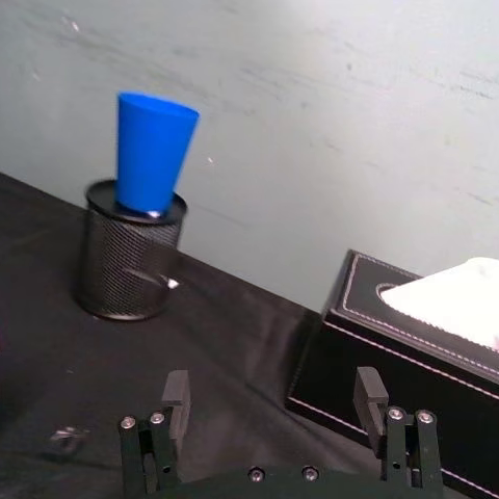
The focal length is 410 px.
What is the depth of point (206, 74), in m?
0.680
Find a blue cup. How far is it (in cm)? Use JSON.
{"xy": [156, 127], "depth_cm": 28.9}
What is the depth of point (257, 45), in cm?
63.4
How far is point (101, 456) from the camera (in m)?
0.236
